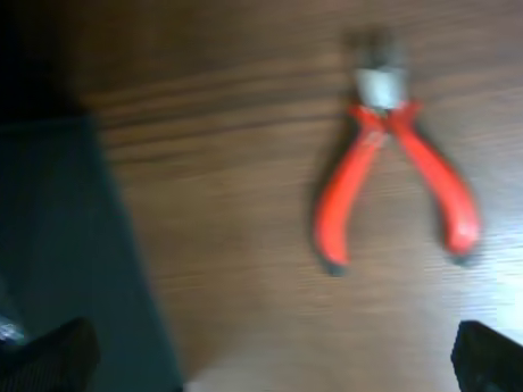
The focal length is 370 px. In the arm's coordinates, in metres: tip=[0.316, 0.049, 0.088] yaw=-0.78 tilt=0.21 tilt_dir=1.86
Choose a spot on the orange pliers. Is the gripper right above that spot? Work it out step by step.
Orange pliers: at (383, 113)
Where the gripper would land: (312, 210)
Error right in the picture: about 0.029 m
Error up in the picture: about 0.049 m
Picture right, in the arm's axes = (cos(yaw), sin(yaw)) = (cos(-0.78), sin(-0.78)) = (0.711, -0.703)
Picture up, in the arm's axes = (-sin(yaw), cos(yaw)) = (0.703, 0.711)
Move = error right * picture right + error up * picture up = 0.029 * (0.711, -0.703) + 0.049 * (0.703, 0.711) = (0.055, 0.014) m
Goal = tip + move = (0.316, 0.049) + (0.055, 0.014) = (0.371, 0.063) m
Distance to move = sqrt(0.055^2 + 0.014^2) = 0.057 m
Lined up (within 0.02 m)? 0.057 >= 0.02, so no
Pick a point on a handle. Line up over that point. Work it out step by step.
Handle: at (340, 192)
Where the gripper would land: (312, 210)
Error right in the picture: about 0.013 m
Error up in the picture: about 0.014 m
Picture right, in the arm's axes = (cos(yaw), sin(yaw)) = (cos(-0.78), sin(-0.78)) = (0.711, -0.703)
Picture up, in the arm's axes = (-sin(yaw), cos(yaw)) = (0.703, 0.711)
Move = error right * picture right + error up * picture up = 0.013 * (0.711, -0.703) + 0.014 * (0.703, 0.711) = (0.019, 0.001) m
Goal = tip + move = (0.316, 0.049) + (0.019, 0.001) = (0.335, 0.050) m
Distance to move = sqrt(0.019^2 + 0.001^2) = 0.019 m
Lined up to begin with (within 0.02 m)? 0.019 < 0.02, so yes
